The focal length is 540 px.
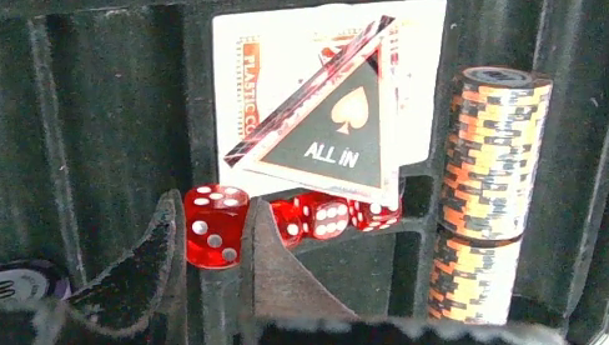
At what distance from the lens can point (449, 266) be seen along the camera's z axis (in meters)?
0.251

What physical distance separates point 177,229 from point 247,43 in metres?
0.080

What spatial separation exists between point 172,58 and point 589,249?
0.779 ft

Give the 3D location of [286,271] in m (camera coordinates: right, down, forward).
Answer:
(-0.003, 0.017, 0.092)

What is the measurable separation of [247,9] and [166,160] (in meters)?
0.059

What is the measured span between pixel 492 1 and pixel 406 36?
0.053 meters

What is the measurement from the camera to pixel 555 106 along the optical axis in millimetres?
271

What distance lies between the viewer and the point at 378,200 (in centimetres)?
20.2

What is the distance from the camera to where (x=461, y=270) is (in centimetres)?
24.8

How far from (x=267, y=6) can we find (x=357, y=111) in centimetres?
4.5

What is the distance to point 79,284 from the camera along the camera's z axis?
0.568 feet

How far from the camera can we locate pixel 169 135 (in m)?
0.180

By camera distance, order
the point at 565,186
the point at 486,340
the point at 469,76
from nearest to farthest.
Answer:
the point at 486,340 < the point at 469,76 < the point at 565,186

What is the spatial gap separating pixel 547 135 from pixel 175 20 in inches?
7.84

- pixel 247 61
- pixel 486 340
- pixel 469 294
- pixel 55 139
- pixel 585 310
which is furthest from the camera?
pixel 585 310

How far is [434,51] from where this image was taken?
210 mm

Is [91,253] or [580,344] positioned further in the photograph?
[580,344]

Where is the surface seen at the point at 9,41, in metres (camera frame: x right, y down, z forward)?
(-0.084, -0.037, 0.144)

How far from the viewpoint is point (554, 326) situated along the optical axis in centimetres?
30.4

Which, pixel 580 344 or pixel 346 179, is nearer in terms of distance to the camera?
pixel 346 179

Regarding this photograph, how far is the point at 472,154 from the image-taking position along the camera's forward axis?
0.742 ft

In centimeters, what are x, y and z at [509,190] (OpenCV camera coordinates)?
(8.3, 0.7, 23.0)

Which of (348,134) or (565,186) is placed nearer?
(348,134)
